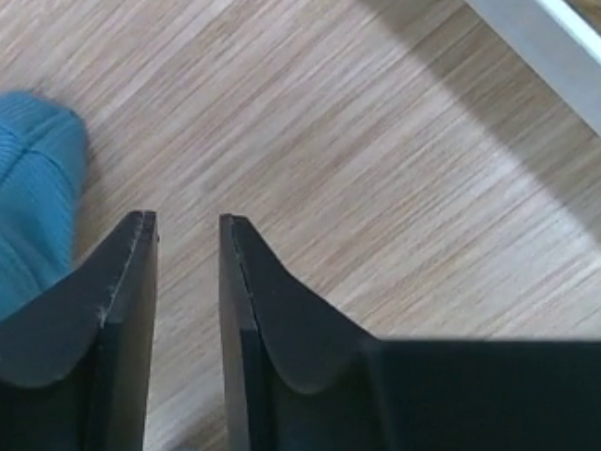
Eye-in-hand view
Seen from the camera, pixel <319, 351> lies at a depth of 8.3 cm.
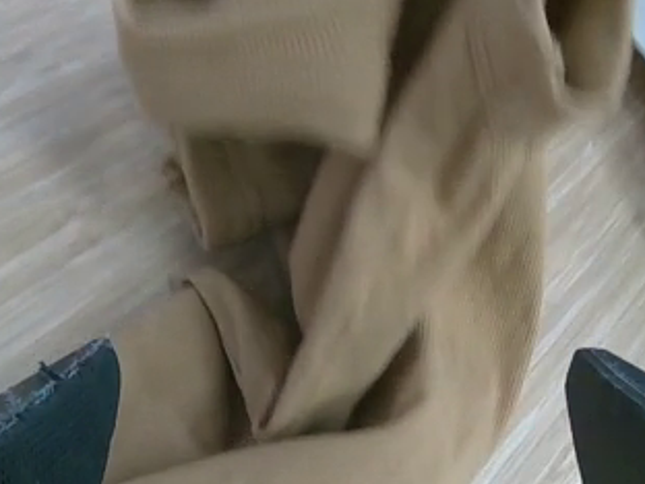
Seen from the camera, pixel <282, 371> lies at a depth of 27.4 cm.
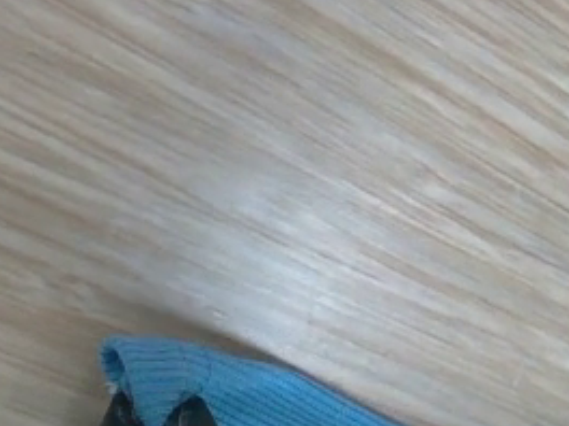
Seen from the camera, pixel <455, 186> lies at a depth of 15.7 cm.
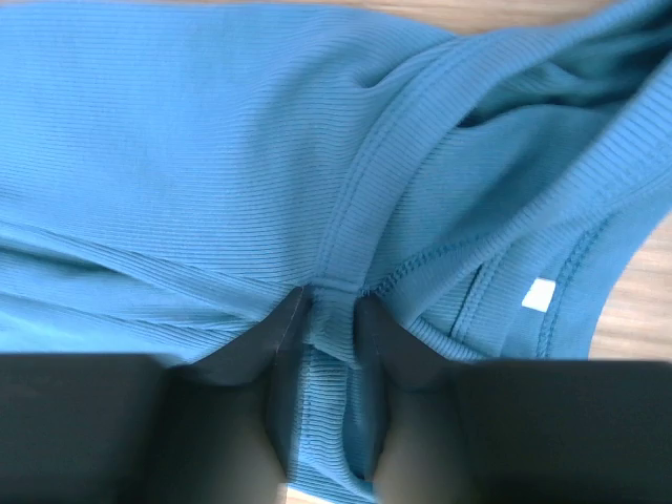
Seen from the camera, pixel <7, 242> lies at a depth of 17.5 cm.
